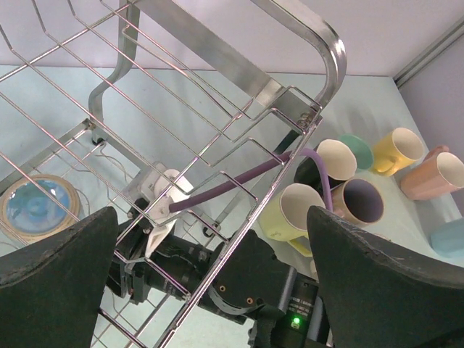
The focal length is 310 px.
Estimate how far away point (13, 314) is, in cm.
6.7
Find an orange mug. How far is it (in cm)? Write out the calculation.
Location: (440, 175)
Edges: (417, 199), (458, 158)
Size in the image = sqrt((458 - 417)^2 + (199 - 158)^2) = 58 px
True size: about 11.8 cm
Depth = focal length * true size / size in the image = 310 * 11.8 / 58 = 63.1 cm
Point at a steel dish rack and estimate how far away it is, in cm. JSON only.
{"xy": [96, 154], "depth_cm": 55.8}
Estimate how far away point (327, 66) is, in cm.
21.2
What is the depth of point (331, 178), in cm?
55.0
